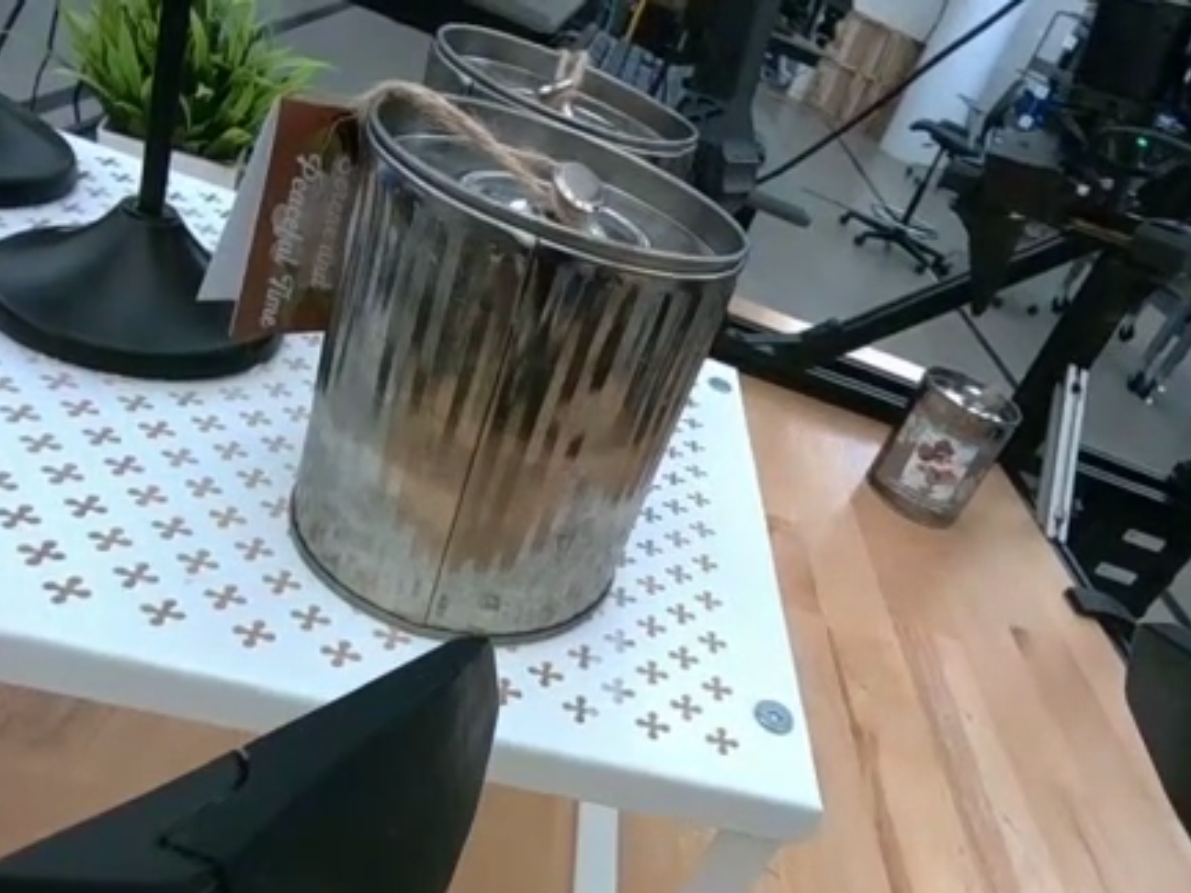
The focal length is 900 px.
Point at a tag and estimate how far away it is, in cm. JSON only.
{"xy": [279, 252], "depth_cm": 17.6}
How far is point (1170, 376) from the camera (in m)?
4.39
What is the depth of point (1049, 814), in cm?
43.9
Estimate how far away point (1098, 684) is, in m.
0.56
